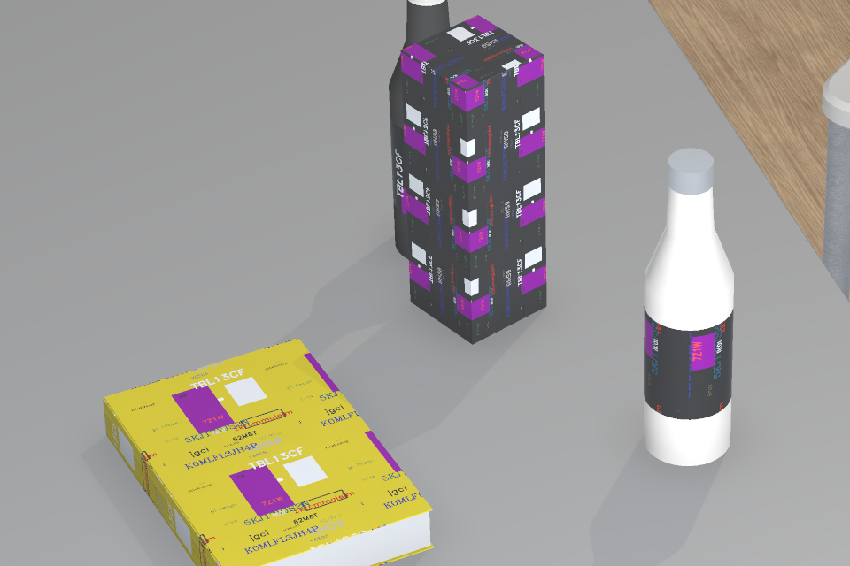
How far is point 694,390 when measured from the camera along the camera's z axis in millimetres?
2541

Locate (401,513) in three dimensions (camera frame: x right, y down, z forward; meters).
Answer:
(-0.015, 0.152, 2.493)

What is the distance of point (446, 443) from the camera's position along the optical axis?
260.6cm

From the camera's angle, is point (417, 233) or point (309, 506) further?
point (417, 233)

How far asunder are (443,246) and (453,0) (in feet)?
1.50

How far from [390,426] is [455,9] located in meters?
0.56

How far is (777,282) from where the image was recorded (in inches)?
108.27

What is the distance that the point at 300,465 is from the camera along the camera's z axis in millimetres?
2538

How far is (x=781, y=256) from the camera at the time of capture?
2777 millimetres

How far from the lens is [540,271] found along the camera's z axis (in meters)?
2.71

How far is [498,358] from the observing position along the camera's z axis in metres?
2.69

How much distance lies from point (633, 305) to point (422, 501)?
30.5 centimetres

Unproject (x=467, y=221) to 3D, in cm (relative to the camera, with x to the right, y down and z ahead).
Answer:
(3.0, -4.3, 263.7)

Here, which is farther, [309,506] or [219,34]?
[219,34]

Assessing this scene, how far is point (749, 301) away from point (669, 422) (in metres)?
0.20

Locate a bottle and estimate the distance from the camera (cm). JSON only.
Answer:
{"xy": [688, 324], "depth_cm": 250.8}

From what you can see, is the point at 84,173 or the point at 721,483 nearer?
the point at 721,483

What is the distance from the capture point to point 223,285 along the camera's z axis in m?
2.77
